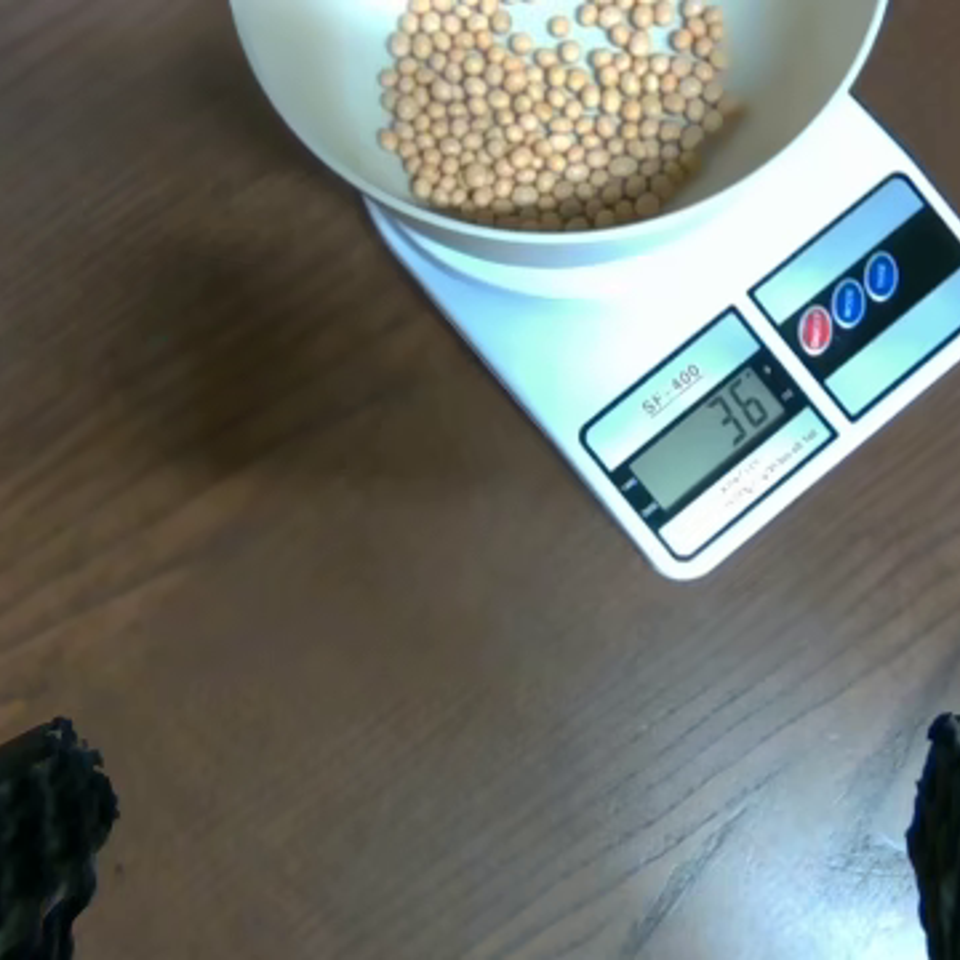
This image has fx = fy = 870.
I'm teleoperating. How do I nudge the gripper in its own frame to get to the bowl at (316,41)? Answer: left 0.060 meters, up 0.076 meters and forward 0.216 meters
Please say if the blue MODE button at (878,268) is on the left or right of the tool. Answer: right
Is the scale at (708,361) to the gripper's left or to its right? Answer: right
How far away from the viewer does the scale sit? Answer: 0.286 meters
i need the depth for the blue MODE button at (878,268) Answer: 0.289 meters
